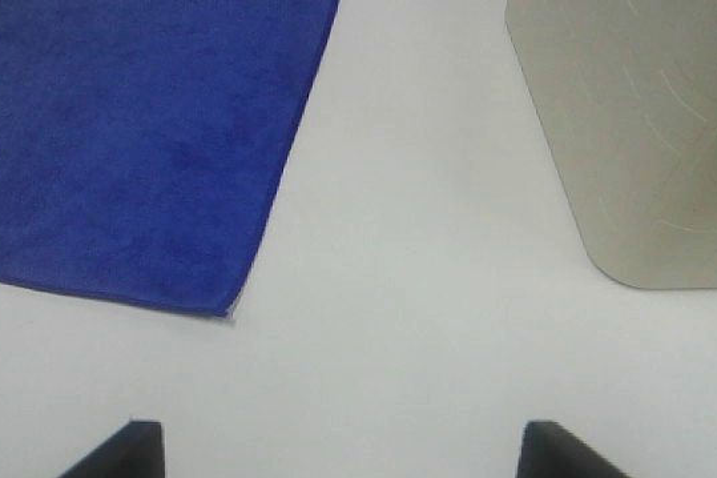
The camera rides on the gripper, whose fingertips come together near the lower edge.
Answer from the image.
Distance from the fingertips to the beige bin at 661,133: 0.27 meters.
